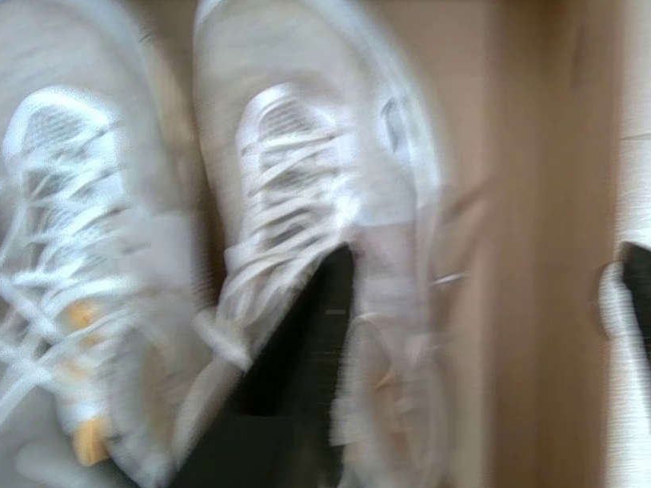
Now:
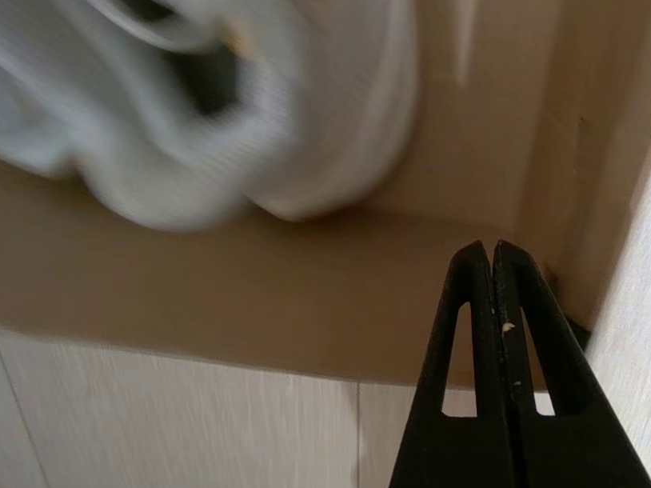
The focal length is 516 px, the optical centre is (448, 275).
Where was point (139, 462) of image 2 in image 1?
out of view
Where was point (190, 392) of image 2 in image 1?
out of view
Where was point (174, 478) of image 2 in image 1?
out of view
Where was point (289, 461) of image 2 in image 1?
out of view
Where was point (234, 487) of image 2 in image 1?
out of view
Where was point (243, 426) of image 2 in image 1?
out of view
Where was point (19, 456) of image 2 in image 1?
out of view
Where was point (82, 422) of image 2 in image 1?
out of view
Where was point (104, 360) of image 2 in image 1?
out of view
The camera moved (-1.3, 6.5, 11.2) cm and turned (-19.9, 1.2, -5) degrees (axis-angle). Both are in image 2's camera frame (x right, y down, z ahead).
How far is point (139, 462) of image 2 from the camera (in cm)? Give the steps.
In image 1: out of view, so can't triangulate
Estimated depth ≈ 34.0 cm
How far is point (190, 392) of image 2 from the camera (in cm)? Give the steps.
In image 1: out of view, so can't triangulate
Estimated depth ≈ 30.8 cm
